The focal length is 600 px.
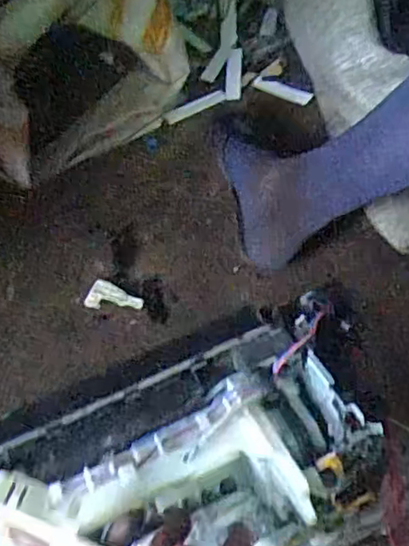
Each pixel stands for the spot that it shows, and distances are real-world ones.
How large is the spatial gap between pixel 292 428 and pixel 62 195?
55.3 cm

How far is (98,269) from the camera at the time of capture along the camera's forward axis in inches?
30.85

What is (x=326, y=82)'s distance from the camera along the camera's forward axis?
31.93 inches

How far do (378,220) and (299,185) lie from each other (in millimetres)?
106

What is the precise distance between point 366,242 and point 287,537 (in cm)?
44.2

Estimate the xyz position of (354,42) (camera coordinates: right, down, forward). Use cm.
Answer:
(18.9, -28.8, 74.6)

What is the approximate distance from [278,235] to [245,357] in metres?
0.408

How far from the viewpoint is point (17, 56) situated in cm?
85.4

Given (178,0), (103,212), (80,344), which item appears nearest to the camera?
(80,344)

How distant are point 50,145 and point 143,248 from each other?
20.4 cm

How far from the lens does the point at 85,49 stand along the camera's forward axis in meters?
0.878

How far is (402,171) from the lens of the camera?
0.710m

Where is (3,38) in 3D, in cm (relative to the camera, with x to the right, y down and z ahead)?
(-29.1, -34.0, 83.8)

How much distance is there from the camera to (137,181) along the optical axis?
2.793ft

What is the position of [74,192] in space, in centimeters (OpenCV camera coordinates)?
(-18.3, -11.3, 83.2)

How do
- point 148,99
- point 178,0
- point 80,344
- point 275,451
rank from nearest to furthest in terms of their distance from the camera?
point 275,451 → point 80,344 → point 148,99 → point 178,0

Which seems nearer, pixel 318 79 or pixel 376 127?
pixel 376 127

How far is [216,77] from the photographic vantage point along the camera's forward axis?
0.954 metres

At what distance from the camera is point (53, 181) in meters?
0.829

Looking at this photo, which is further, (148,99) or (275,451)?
(148,99)

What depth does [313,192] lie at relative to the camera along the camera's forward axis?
73.5 cm

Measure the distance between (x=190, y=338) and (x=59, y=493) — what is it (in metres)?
0.394

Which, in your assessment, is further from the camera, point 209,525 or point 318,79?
point 318,79
